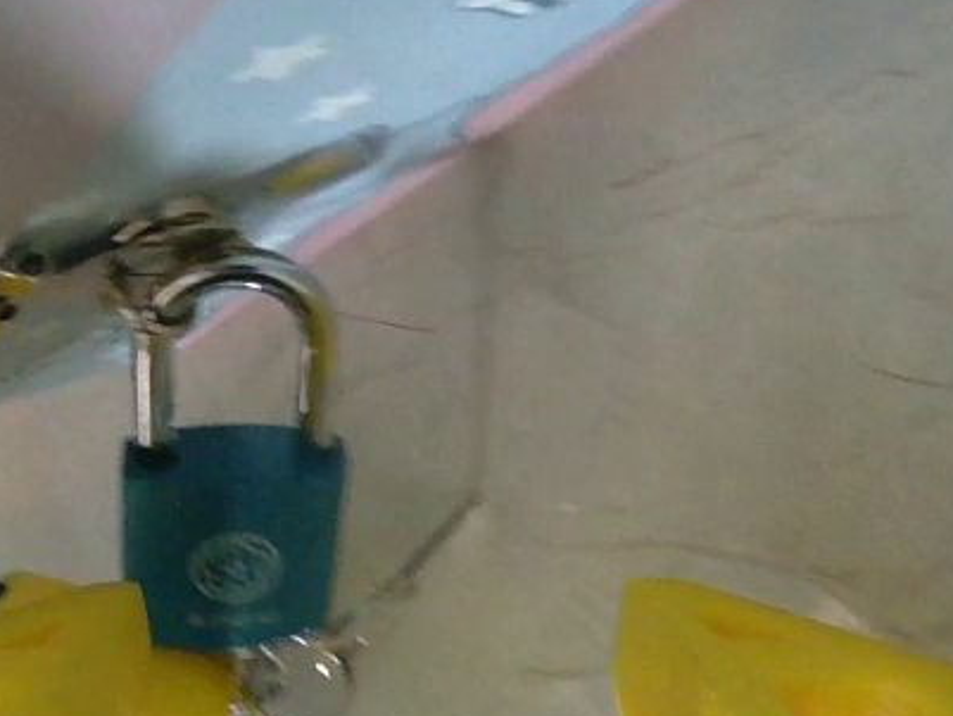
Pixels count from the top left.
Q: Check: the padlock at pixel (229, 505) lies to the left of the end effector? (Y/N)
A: Y
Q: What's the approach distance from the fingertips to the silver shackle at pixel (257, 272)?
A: 1.5 cm
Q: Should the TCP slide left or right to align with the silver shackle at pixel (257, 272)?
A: left
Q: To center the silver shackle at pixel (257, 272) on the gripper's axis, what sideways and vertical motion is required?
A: 1.2 cm to the left, then 3.2 cm up
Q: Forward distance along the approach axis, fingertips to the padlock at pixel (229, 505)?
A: 1.3 cm
